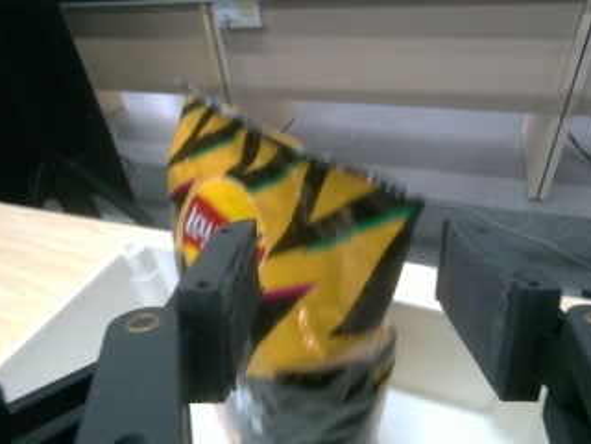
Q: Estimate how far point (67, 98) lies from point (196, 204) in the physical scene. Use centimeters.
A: Estimated: 129.3 cm.
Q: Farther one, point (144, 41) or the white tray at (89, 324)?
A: I'd go with point (144, 41).
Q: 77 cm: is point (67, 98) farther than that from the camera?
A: yes
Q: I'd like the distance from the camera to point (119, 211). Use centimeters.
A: I'd say 151.1 cm.
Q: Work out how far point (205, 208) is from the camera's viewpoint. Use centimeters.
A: Roughly 15.3 cm.
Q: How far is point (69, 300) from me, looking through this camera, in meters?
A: Maybe 0.266 m.
